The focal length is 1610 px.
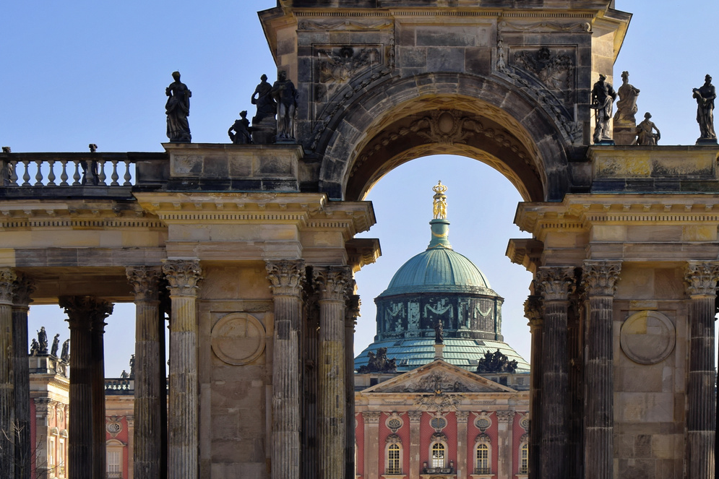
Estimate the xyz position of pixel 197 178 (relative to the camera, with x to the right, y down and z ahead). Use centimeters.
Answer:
(-544, -207, 5455)

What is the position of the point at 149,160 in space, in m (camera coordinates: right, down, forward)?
(-7.24, -2.72, 56.17)

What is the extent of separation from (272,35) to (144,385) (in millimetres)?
13343

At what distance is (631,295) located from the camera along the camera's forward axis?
181ft

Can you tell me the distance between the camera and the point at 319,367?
5606 centimetres

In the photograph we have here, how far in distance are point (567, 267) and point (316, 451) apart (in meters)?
10.8

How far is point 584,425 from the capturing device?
181 feet

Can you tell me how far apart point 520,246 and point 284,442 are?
12758 millimetres

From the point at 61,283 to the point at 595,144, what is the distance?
2070 cm

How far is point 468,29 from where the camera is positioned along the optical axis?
56186mm

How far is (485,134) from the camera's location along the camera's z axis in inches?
2427

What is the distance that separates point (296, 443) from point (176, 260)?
7343 millimetres

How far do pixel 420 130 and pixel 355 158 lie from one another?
502 cm

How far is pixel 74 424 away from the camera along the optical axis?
203ft

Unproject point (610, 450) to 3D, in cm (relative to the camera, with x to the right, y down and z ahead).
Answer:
(841, 706, 5356)

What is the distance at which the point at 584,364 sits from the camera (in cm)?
5598

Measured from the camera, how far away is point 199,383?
55.5 meters

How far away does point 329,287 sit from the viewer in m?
55.6
